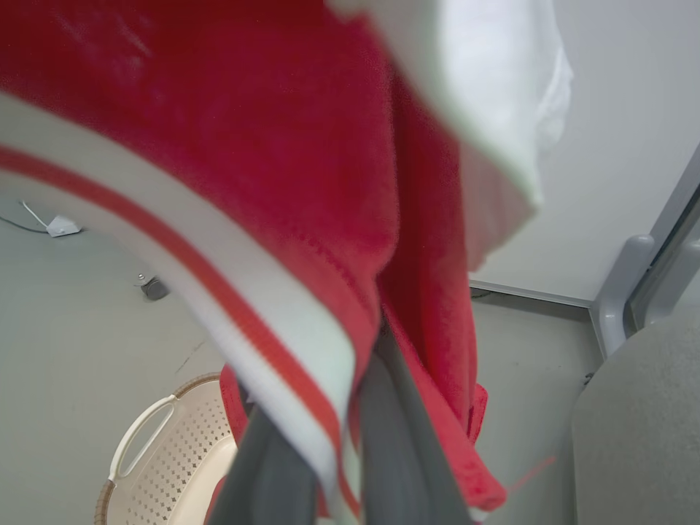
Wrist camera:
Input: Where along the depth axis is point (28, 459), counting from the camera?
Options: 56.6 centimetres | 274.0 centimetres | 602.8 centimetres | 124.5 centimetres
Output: 56.6 centimetres
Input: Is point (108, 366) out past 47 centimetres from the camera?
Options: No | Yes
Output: Yes
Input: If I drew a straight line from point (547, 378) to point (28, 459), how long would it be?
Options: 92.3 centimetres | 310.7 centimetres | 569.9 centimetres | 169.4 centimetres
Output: 92.3 centimetres
